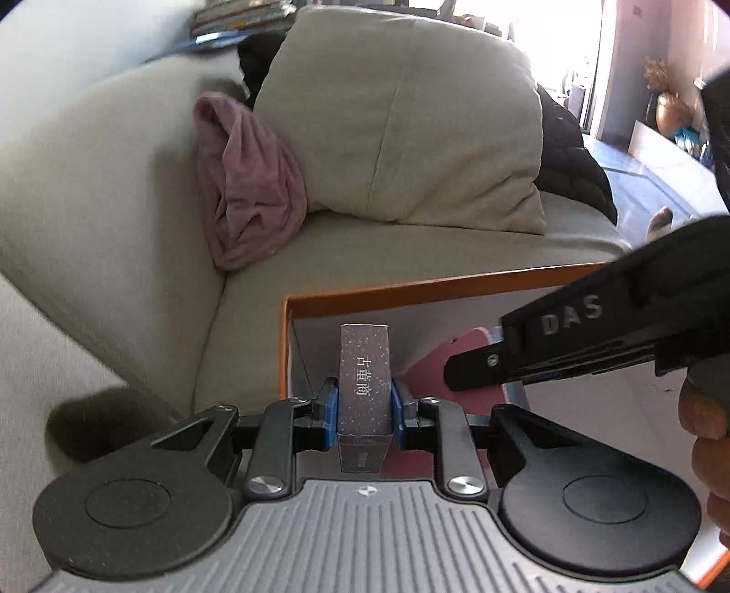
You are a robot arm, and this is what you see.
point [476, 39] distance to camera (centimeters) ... 40
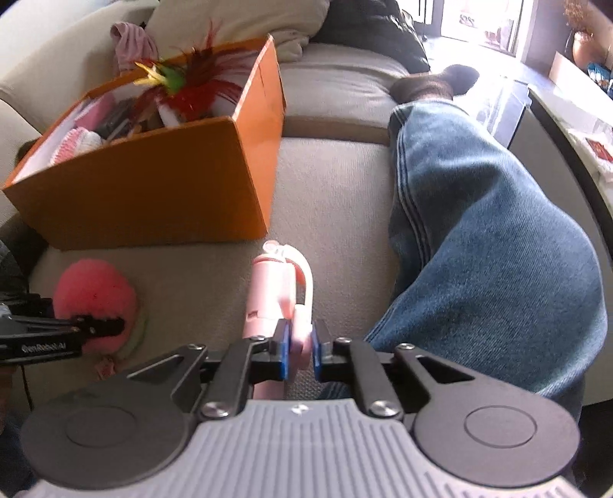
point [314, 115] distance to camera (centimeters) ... 35
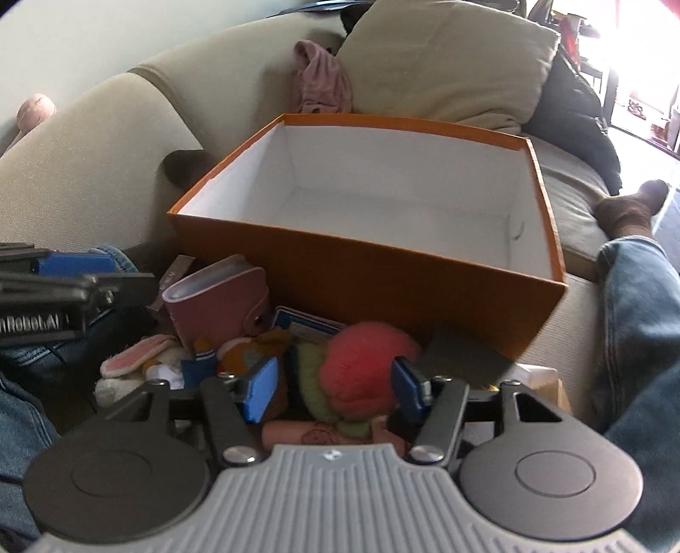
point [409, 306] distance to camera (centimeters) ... 21
